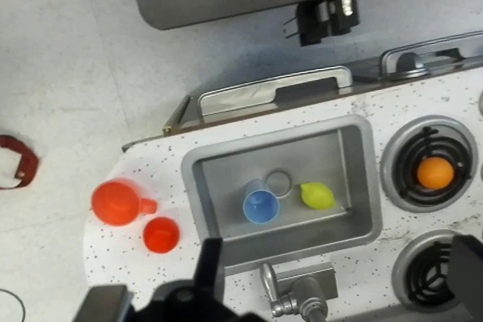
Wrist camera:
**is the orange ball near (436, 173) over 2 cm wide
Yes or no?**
Yes

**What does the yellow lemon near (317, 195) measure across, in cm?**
About 4.6 cm.

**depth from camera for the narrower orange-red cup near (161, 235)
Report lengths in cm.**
Close to 52.7 cm.

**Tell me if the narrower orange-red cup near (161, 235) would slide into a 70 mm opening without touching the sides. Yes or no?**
Yes

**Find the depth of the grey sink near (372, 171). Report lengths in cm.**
Its depth is about 55.1 cm.

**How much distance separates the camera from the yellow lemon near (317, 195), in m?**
I'd say 0.593 m.

